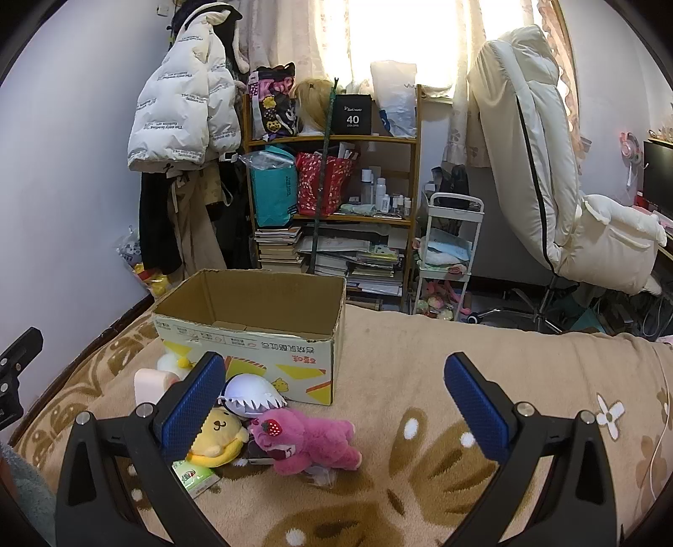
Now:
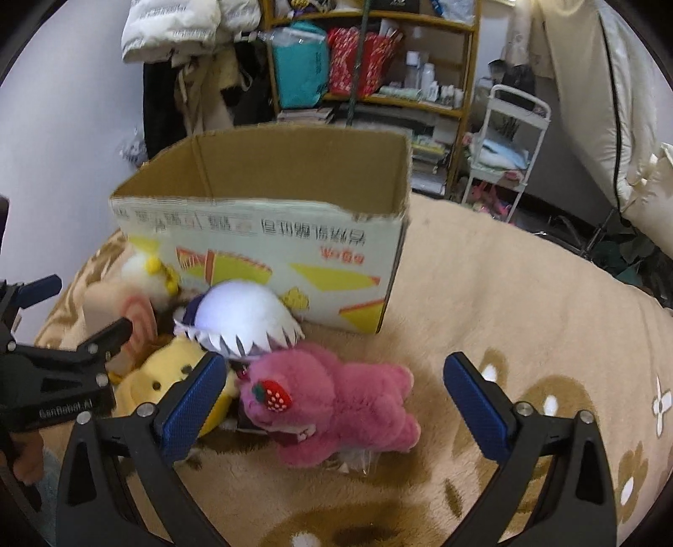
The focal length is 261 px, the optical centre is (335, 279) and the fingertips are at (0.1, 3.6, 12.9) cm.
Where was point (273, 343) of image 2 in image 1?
[271, 405]
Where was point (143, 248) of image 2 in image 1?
[176, 350]
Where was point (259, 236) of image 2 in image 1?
[259, 349]
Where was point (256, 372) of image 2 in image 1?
[262, 418]
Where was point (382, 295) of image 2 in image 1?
[329, 379]
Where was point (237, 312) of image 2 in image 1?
[249, 389]
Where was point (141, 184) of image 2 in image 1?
[170, 304]
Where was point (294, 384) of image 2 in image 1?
[282, 421]
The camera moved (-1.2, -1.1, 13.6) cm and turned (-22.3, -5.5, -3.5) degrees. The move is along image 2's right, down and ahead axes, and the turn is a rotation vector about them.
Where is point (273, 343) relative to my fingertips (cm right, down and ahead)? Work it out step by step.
In image 1: (271, 405)
Lens distortion: too large to triangulate
Depth ≈ 13.5 cm
Right of the camera ≈ -3.3 cm
Down from the camera ≈ 3.5 cm
Offset = (right, down, depth) − fingertips = (-3.3, 3.5, 13.5) − (0.1, 3.6, 12.9) = (-3.4, -0.1, 0.6) cm
Is that point where the fingertips would close? maybe
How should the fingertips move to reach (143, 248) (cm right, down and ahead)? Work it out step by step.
In image 1: (176, 350)
Lens distortion: too large to triangulate
Depth ≈ 19.0 cm
Right of the camera ≈ -17.7 cm
Down from the camera ≈ -2.9 cm
Offset = (right, down, depth) − fingertips = (-17.7, -2.9, 19.0) − (0.1, 3.6, 12.9) = (-17.8, -6.5, 6.1) cm
Is that point where the fingertips would close? no
